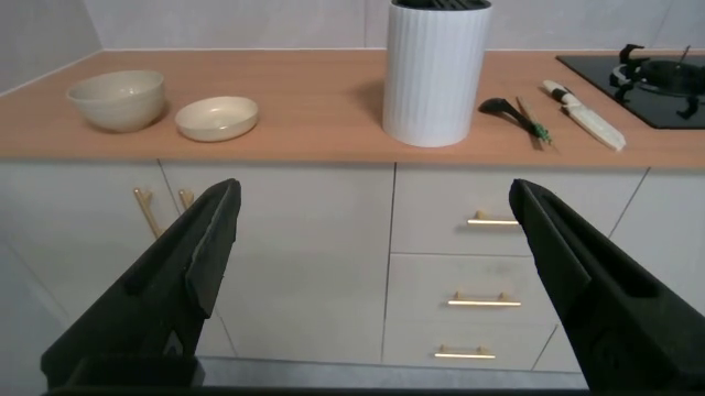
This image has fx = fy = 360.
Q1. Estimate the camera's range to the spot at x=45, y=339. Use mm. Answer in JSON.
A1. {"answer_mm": 868}

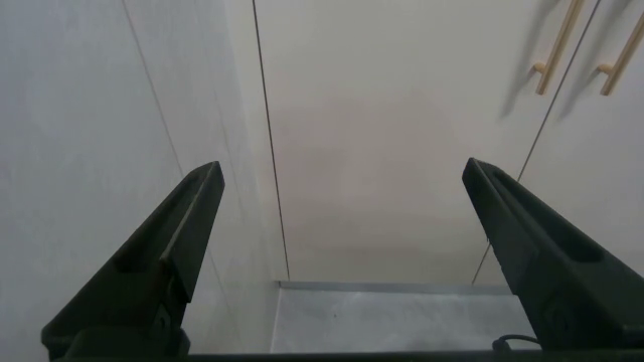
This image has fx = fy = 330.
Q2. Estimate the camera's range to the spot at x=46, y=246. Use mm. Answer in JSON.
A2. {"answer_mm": 149}

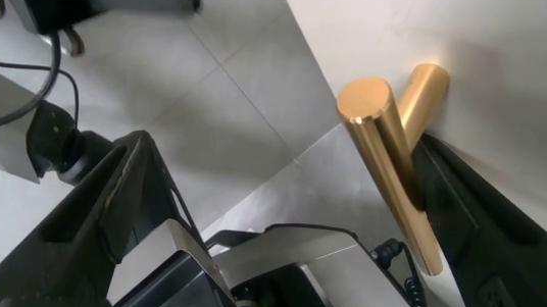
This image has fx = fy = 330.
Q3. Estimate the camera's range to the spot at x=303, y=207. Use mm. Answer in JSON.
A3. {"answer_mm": 1086}

